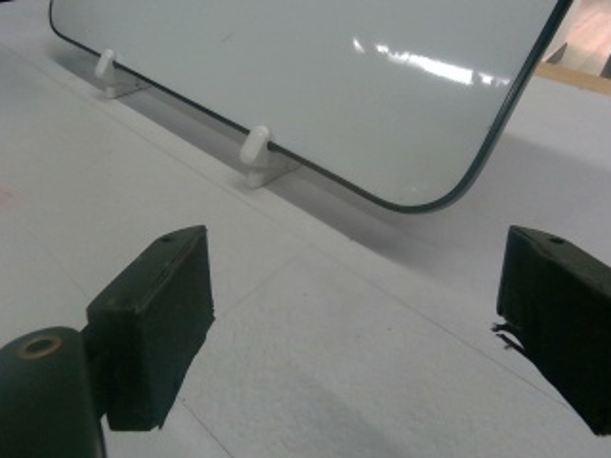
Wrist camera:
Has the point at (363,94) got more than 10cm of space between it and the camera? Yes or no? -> yes
